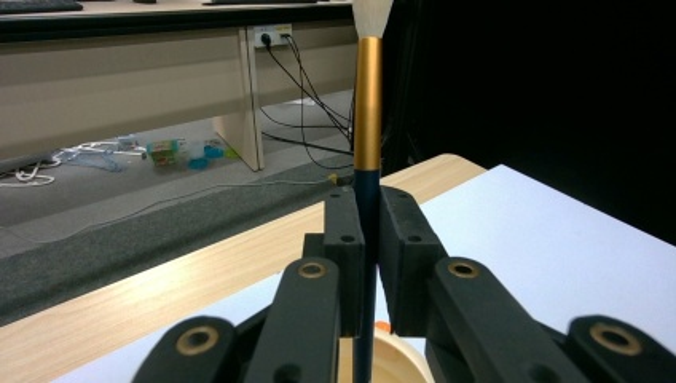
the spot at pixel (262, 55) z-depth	147.1 cm
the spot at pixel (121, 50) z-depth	118.7 cm
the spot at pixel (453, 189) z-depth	48.6 cm
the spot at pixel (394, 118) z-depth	137.9 cm
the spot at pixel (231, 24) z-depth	129.0 cm
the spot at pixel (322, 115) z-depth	236.6 cm
